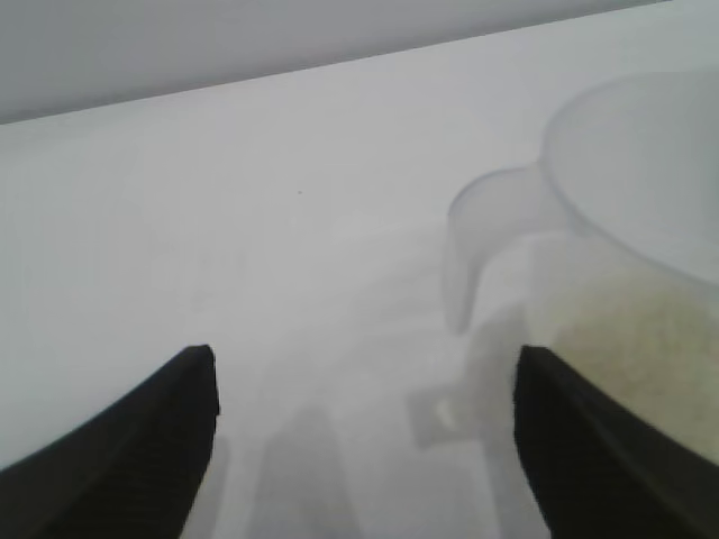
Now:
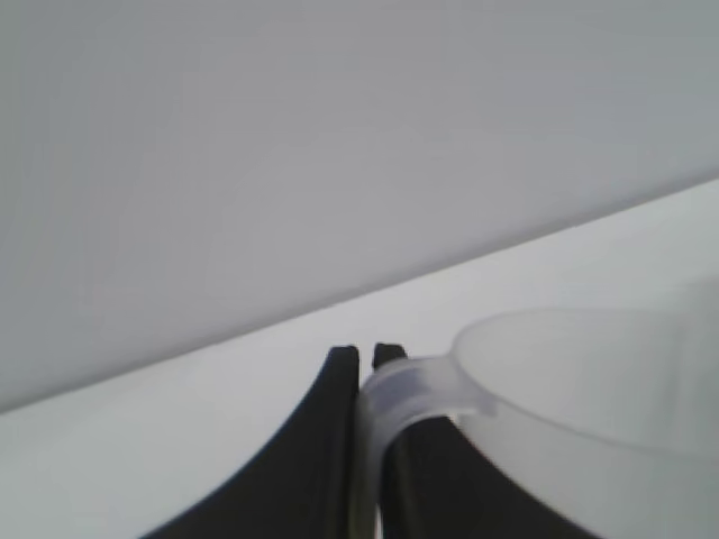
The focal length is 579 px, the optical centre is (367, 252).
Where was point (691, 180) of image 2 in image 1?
out of view
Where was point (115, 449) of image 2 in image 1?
[119, 152]
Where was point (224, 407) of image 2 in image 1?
[244, 124]
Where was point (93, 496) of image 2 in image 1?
[101, 188]
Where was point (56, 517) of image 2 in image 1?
[58, 202]
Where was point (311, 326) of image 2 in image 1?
[336, 66]
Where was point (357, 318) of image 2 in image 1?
[389, 62]
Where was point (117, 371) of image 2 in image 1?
[108, 93]
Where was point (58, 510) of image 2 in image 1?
[60, 197]
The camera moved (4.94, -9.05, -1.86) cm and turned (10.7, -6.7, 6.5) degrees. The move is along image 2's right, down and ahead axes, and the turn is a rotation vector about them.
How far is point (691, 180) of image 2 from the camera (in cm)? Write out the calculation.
Same point in image 1: out of view, so can't triangulate
Depth by eye ≈ 40.3 cm
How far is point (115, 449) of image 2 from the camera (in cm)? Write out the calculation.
Same point in image 1: (119, 152)
Lens distortion: small
With the camera's turn undone = (119, 152) rotated by (-10.7, 6.7, -6.5) degrees = (195, 286)
Parallax in y = 286 - 449 = -163 px
Pixels from centre = 286 - 252 = 34 px
Depth = (focal length · move down - pixels from centre · move ahead) / parallax = (579 · (-9.05) - 34 · (-1.86)) / (-163) = (-5239.95 - (-63.24)) / (-163) = -5176.71 / (-163) = 31.8 cm
